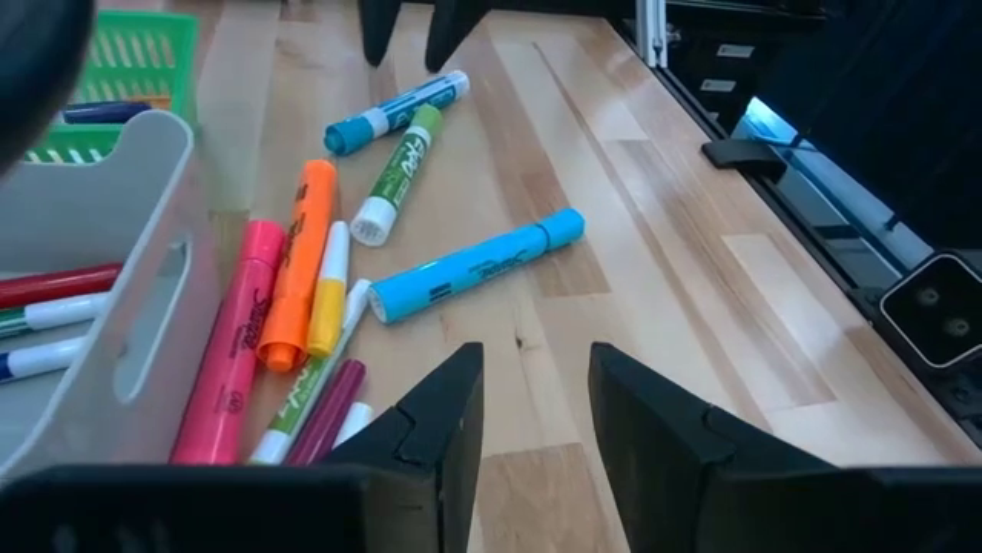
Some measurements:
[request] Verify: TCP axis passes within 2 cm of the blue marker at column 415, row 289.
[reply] No.
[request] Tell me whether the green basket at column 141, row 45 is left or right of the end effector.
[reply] Left.
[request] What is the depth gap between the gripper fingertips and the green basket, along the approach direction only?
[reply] 20.0 cm.
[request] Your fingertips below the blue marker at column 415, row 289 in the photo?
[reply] Yes.
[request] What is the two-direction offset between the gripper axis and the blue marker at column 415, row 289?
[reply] 4.6 cm left / 2.4 cm down.
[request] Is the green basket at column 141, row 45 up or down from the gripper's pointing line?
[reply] Up.
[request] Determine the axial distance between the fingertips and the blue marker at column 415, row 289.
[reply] 11.0 cm.
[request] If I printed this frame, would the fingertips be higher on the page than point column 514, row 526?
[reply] Yes.
